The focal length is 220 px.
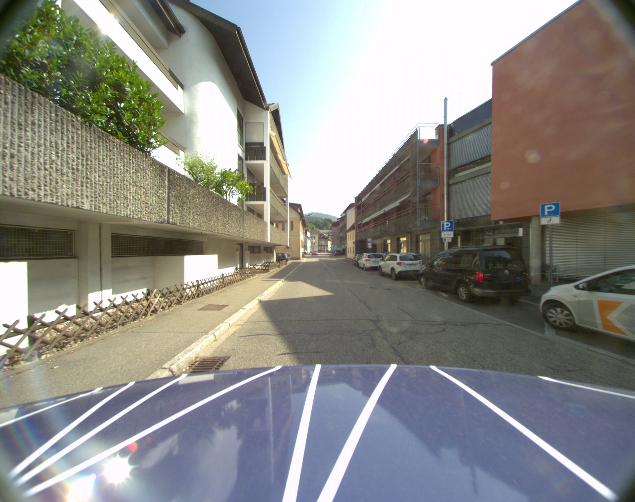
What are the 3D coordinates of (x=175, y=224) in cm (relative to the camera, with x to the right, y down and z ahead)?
(-350, -70, 544)

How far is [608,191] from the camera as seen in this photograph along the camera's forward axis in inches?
292

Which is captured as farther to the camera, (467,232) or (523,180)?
(467,232)

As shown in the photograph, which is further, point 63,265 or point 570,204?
point 570,204

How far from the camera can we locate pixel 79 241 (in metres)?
4.76

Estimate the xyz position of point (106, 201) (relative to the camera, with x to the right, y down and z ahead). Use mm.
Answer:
(-3500, -850, 3680)

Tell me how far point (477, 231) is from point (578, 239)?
579 cm

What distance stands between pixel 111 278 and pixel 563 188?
593 inches

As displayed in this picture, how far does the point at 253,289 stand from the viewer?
965 centimetres

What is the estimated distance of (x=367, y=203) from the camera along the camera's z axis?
3564 centimetres

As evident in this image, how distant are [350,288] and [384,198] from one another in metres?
15.8

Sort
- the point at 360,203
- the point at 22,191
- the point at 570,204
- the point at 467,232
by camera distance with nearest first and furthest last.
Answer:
the point at 22,191 → the point at 570,204 → the point at 467,232 → the point at 360,203

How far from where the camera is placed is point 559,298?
4.57 meters

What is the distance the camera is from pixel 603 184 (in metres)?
7.51

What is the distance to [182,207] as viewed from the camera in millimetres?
5692

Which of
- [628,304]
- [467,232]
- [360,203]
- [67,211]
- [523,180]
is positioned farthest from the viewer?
[360,203]

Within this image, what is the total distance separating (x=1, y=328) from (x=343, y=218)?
193ft

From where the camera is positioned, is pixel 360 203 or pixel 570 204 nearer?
pixel 570 204

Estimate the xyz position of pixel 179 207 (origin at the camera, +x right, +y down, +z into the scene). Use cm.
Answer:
(-351, -115, 563)

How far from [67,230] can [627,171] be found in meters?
15.4

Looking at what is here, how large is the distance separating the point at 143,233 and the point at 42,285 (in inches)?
89.1

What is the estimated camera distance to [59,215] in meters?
3.01

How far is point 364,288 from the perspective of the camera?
1035 cm
